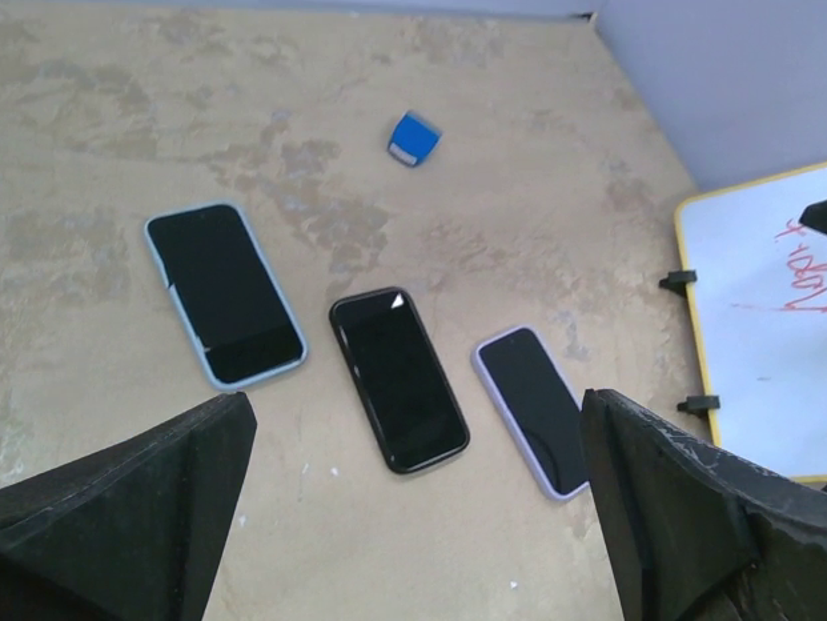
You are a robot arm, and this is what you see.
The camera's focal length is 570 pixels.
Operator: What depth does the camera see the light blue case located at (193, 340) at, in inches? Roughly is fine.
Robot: 16in
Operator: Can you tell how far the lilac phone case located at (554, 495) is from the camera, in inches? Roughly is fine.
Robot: 19in
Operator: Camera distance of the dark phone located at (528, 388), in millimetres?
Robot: 517mm
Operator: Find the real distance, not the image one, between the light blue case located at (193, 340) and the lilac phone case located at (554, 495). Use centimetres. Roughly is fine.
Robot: 31cm
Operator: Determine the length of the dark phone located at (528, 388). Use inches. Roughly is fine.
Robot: 6in
